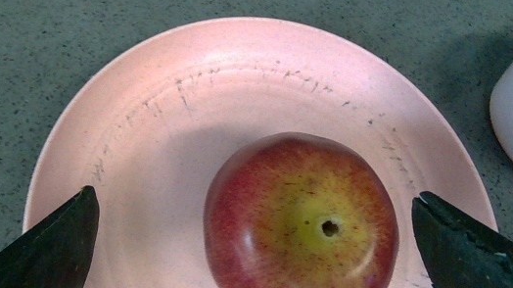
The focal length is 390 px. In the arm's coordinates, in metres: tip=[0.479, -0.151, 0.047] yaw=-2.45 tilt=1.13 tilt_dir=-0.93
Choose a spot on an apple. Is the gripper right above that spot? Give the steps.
Apple: pixel (299, 230)
Going straight down, the gripper lands at: (223, 255)
Error right in the picture ≈ 0.024 m
Error up in the picture ≈ 0.005 m
Picture right, in the arm's axes = (cos(yaw), sin(yaw)) = (cos(-2.45), sin(-2.45)) = (-0.770, -0.638)
Picture up, in the arm's axes = (-sin(yaw), cos(yaw)) = (0.638, -0.770)
Move = error right × picture right + error up × picture up = 0.024 × (-0.770, -0.638) + 0.005 × (0.638, -0.770) = (-0.015, -0.019) m
Target = tip + move = (0.479, -0.151) + (-0.015, -0.019) = (0.464, -0.170) m
Distance to move = √((-0.015)² + (-0.019)²) = 0.024 m
Lined up (within 0.02 m)? 0.024 ≥ 0.02, so no
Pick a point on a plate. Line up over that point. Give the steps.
Plate: pixel (159, 125)
Going straight down, the gripper lands at: (223, 255)
Error right in the picture ≈ -0.030 m
Error up in the picture ≈ 0.085 m
Picture right, in the arm's axes = (cos(yaw), sin(yaw)) = (cos(-2.45), sin(-2.45)) = (-0.770, -0.638)
Picture up, in the arm's axes = (-sin(yaw), cos(yaw)) = (0.638, -0.770)
Move = error right × picture right + error up × picture up = -0.030 × (-0.770, -0.638) + 0.085 × (0.638, -0.770) = (0.077, -0.046) m
Target = tip + move = (0.479, -0.151) + (0.077, -0.046) = (0.556, -0.197) m
Distance to move = √(0.077² + (-0.046)²) = 0.090 m
Lined up before moving (within 0.02 m)? 0.090 ≥ 0.02, so no
